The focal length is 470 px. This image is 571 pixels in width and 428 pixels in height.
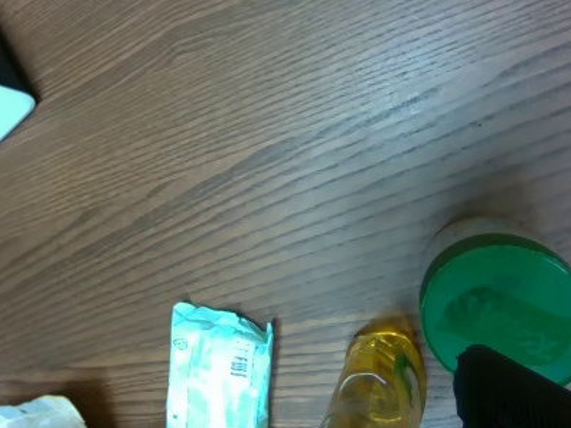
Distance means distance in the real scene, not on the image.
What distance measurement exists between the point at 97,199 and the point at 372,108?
21.8cm

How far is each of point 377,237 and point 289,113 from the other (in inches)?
3.77

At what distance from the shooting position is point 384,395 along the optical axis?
0.236 meters

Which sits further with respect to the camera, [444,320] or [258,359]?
[258,359]

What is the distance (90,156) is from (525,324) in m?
0.305

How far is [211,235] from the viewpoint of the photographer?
0.331 meters

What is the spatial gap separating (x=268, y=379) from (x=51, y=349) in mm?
207

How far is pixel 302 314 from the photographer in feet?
1.048

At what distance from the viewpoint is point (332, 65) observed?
290 millimetres

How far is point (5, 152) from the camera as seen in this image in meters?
0.377

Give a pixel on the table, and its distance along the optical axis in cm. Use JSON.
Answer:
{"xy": [352, 110], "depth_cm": 29.1}

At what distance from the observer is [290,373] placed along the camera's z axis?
0.328 m

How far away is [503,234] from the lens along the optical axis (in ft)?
0.706

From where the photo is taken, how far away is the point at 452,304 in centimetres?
21.0

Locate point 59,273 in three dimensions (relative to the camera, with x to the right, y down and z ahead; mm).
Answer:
(-190, 50, 377)

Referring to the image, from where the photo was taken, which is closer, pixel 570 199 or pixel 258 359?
pixel 570 199

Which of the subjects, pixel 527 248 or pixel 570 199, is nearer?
pixel 527 248

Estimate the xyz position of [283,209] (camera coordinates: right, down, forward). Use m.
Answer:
(-0.002, -0.003, 0.313)
